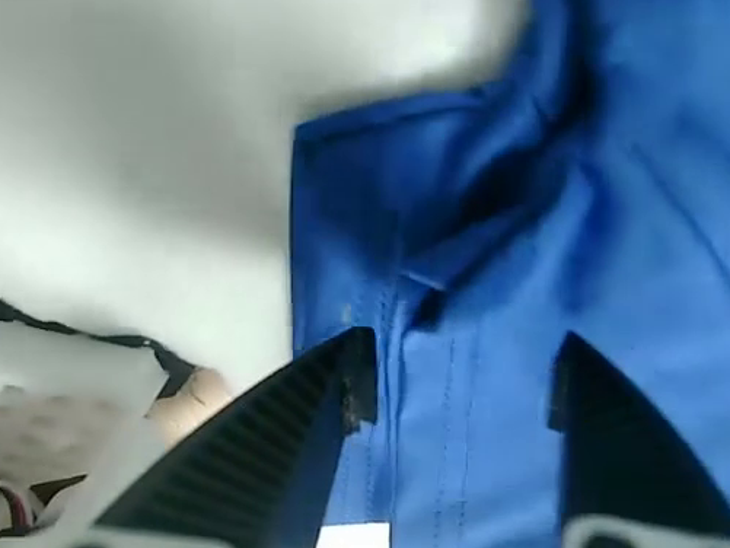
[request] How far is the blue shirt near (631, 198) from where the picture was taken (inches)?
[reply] 4.6
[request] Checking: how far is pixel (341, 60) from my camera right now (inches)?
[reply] 4.6
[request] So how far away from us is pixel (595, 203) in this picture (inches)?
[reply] 4.7
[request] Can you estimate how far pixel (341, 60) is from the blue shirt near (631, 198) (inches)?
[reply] 2.3
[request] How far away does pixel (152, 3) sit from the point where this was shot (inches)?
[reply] 4.6
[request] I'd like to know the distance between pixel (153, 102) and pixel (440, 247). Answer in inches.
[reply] 2.4
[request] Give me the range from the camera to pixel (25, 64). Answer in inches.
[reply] 5.0
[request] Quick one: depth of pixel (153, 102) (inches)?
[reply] 5.0
